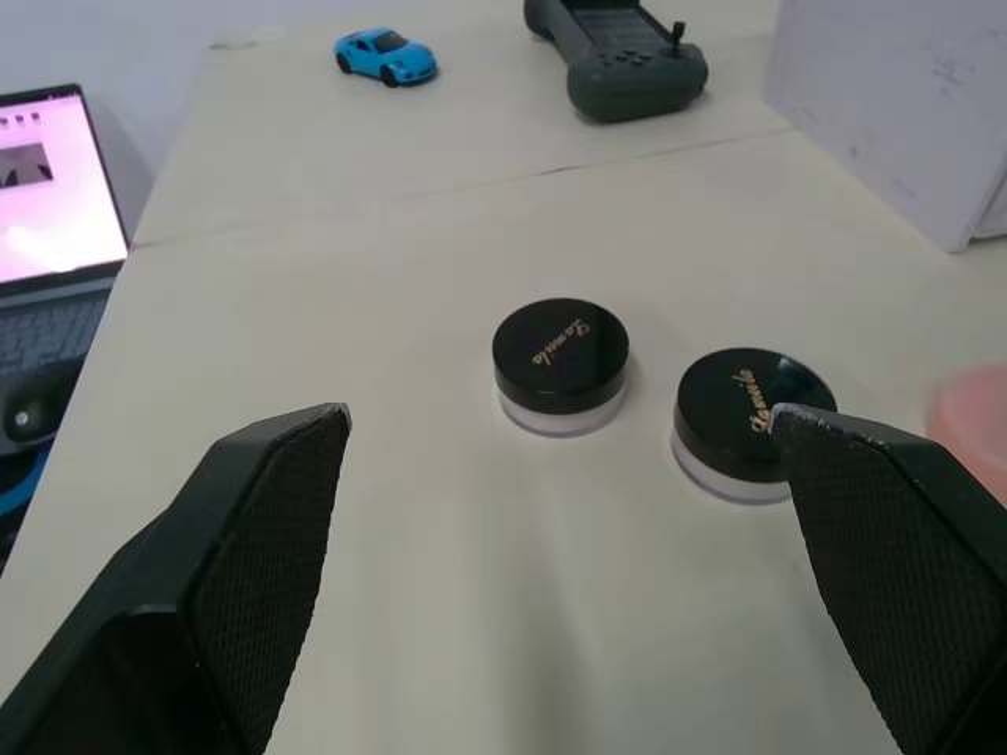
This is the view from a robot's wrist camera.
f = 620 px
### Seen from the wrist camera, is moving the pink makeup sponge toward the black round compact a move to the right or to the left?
Left.

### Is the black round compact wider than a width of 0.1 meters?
No.

